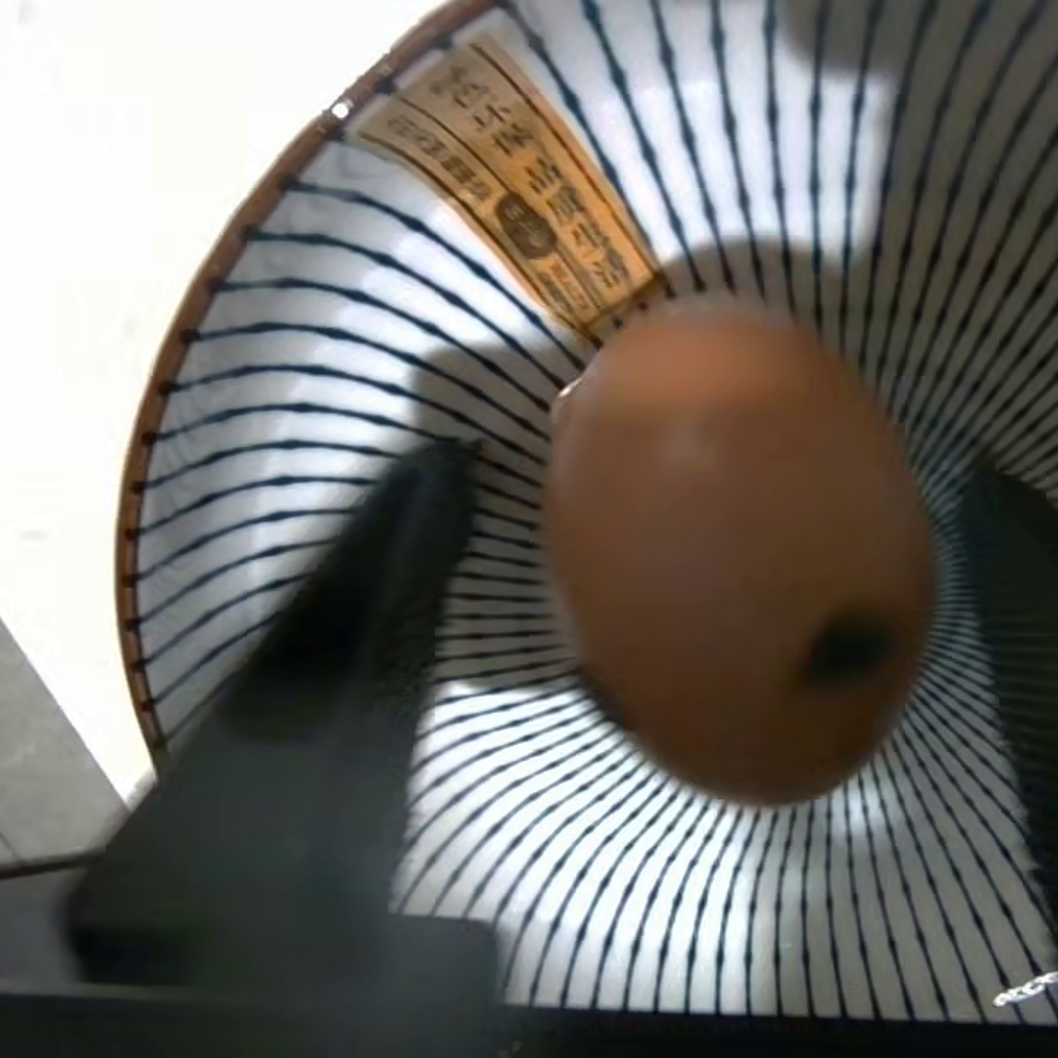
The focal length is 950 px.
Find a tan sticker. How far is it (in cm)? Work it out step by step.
Position in the image: (469, 127)
Edge pixels: (483, 237), (574, 135)
Span in the image = sqrt((574 - 483)^2 + (237 - 135)^2) = 137 px
Physical span ≈ 1.5 cm
Distance from the camera = focal length * physical span / span in the image = 950 * 1.5 / 137 = 10.4 cm
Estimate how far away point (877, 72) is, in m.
0.101
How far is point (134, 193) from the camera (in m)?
0.111
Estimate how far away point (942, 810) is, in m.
0.160
